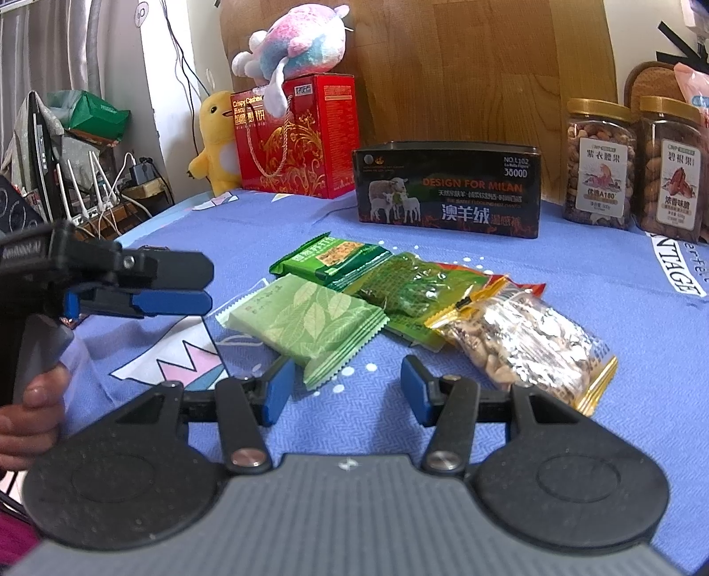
**Question:** Which is more close to camera, the dark green pea packet located at (406, 288) or the point at (602, 352)?
**Answer:** point at (602, 352)

**Question:** i need the depth for the point at (456, 389)
In cm, please. Just the number.
**Answer:** 8.7

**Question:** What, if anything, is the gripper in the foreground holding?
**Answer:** Nothing

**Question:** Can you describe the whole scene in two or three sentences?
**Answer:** Several snack packets, some green and one clear with gold edges, lie in front of a black gripper on a covered surface. Behind them are a black box, a red gift box with a plush toy on top, a yellow plush toy and two jars with gold lids. Part of another black device and someone's fingers show at the left edge.

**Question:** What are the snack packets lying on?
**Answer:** A blue printed cloth

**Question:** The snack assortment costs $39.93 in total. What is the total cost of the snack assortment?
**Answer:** $39.93

